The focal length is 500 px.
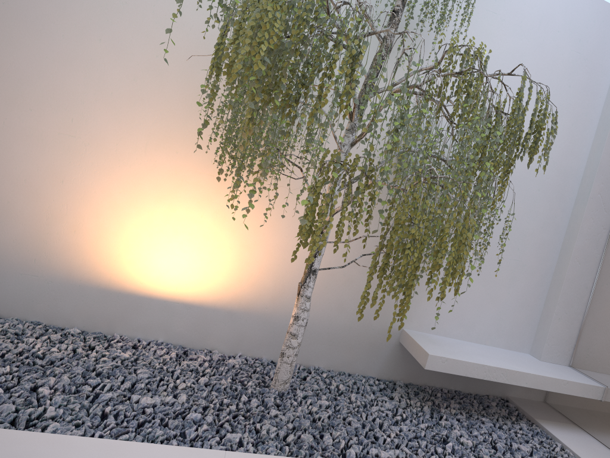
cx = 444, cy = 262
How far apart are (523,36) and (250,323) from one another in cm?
295

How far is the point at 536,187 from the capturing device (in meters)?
4.12

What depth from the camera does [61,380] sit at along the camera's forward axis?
2407mm

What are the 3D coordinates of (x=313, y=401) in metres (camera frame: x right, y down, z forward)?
(-0.79, 0.84, 3.04)

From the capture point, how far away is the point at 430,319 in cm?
395

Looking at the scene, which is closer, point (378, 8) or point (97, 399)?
point (97, 399)

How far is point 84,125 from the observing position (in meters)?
3.04

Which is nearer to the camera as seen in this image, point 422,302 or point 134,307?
point 134,307

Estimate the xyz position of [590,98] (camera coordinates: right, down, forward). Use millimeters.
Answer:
(1181, -1374, 4179)

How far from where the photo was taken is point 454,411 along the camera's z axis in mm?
3529

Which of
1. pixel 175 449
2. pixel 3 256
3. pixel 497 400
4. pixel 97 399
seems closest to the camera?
pixel 175 449

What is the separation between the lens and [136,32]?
3.07 m

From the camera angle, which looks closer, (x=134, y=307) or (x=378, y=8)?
(x=134, y=307)

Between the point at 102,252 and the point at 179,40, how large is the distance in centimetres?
141

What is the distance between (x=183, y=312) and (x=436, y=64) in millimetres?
2293

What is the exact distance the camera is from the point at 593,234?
4135 millimetres

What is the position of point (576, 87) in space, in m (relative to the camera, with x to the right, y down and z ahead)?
(1.04, -1.44, 4.12)

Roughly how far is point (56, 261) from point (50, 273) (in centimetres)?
8

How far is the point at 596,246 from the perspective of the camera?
4.16 meters

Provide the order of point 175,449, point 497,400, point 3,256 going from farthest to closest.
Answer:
point 497,400 > point 3,256 > point 175,449

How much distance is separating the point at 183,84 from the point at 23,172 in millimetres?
1039

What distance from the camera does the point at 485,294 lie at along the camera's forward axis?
4.08 meters

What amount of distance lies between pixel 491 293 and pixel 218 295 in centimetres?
204
